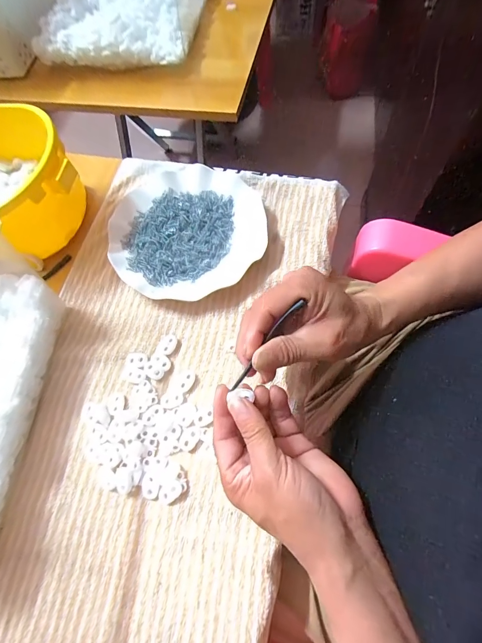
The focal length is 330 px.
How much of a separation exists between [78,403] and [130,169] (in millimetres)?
318

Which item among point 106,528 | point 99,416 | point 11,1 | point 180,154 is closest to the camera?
point 106,528

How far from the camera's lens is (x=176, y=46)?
0.51 meters

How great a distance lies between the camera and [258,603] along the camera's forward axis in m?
0.26

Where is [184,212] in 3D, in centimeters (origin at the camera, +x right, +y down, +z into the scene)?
(-6.8, -13.2, 39.6)

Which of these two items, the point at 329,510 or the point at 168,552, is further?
the point at 168,552

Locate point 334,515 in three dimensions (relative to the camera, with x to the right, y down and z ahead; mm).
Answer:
(63, 130, 219)

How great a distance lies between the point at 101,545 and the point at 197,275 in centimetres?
27.2

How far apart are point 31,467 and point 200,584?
0.19 meters

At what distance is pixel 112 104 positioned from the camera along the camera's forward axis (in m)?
0.52

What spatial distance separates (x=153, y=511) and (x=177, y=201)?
0.34 m

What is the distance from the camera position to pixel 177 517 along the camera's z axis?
28.8 centimetres

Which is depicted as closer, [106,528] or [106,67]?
[106,528]

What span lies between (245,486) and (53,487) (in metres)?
0.20

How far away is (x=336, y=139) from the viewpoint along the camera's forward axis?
3.856 ft

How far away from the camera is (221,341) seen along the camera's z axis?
0.35 meters

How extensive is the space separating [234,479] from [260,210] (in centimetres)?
29.2

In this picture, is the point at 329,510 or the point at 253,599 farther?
the point at 253,599

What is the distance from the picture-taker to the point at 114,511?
29.6 centimetres

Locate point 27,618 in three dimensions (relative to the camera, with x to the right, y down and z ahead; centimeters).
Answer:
(-17.8, 24.8, 27.2)

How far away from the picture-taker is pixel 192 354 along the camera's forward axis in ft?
1.13

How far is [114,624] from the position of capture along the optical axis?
0.26m

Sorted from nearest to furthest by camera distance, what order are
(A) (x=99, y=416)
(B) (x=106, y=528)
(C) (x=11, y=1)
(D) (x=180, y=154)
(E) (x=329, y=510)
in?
(E) (x=329, y=510) → (B) (x=106, y=528) → (A) (x=99, y=416) → (C) (x=11, y=1) → (D) (x=180, y=154)
